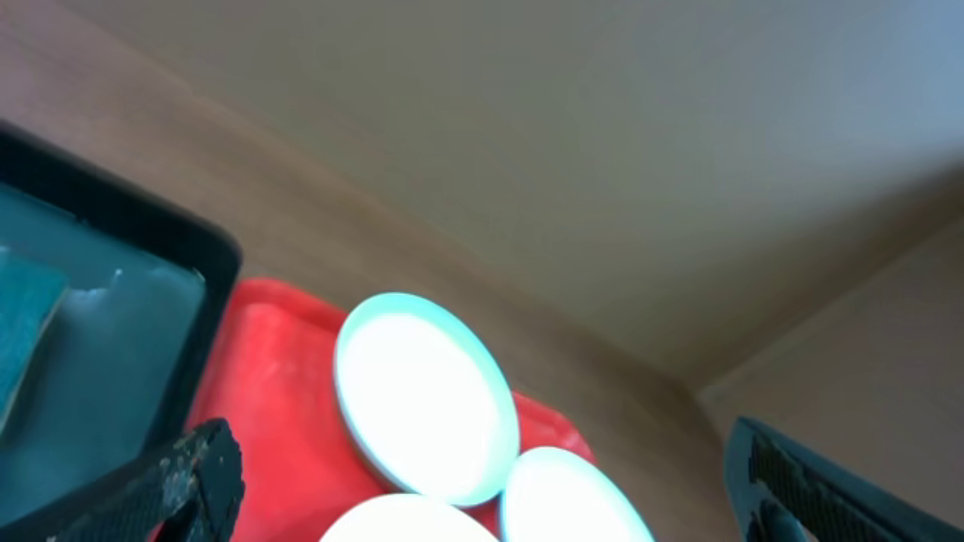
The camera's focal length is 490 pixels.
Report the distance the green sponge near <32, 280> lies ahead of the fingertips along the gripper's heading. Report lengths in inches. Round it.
About 5 in
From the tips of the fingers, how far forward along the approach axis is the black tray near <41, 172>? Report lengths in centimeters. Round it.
About 21 cm
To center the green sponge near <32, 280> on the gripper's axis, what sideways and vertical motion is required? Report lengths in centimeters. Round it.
Left: 22 cm; down: 4 cm
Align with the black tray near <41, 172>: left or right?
Left
